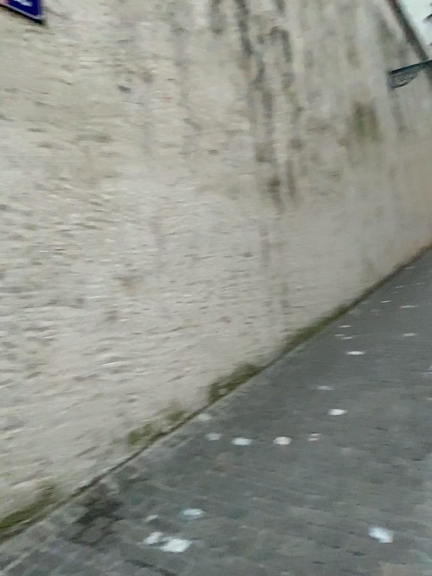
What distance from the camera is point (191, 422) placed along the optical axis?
10.7ft

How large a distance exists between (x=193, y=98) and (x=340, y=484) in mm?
2765

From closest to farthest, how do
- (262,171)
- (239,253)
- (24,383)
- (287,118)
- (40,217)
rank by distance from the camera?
1. (24,383)
2. (40,217)
3. (239,253)
4. (262,171)
5. (287,118)

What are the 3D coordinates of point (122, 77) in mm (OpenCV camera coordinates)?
(-575, -1298, 2980)

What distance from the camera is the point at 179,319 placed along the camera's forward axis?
3.27 m

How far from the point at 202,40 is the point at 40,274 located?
240cm

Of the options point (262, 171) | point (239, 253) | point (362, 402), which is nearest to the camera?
point (362, 402)

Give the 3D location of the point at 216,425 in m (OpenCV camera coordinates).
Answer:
(0.00, 0.91, 3.23)

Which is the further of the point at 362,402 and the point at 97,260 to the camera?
the point at 362,402

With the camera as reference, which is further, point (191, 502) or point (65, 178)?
point (65, 178)

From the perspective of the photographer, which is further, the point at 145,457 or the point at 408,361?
the point at 408,361

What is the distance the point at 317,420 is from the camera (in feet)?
10.5

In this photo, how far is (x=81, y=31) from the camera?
273cm

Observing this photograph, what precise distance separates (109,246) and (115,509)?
1.39m

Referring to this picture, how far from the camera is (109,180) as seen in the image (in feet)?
9.31

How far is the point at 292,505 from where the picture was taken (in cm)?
232

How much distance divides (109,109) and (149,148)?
382 millimetres

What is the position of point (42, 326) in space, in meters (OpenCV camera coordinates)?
(-0.85, 0.19, 2.38)

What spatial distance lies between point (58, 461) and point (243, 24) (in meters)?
3.81

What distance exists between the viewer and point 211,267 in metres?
3.62

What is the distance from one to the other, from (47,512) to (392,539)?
1.56 meters

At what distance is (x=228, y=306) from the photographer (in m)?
3.75

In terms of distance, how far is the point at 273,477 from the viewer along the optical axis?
2569 mm
